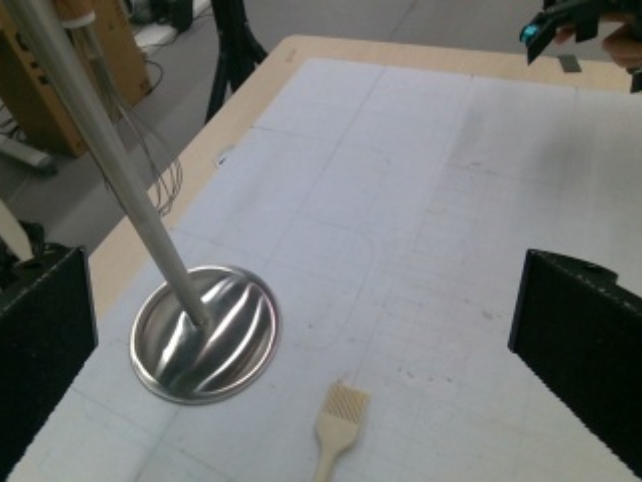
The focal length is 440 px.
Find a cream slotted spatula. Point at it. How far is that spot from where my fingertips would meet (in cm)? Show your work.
Where the fingertips would meet: pixel (296, 269), depth: about 11.4 cm
Cream slotted spatula: pixel (342, 410), depth: about 34.9 cm
Ahead = object depth - fingertip depth = 34.9 - 11.4 = 23.5 cm
Right of the fingertips: about 5.7 cm
Down from the fingertips: about 12.9 cm
Straight-line distance = sqrt(ahead^2 + right^2 + down^2) = sqrt(23.5^2 + 5.7^2 + 12.9^2) = 27.4 cm
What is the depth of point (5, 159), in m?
1.800
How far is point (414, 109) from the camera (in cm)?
58.3
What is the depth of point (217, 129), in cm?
65.6
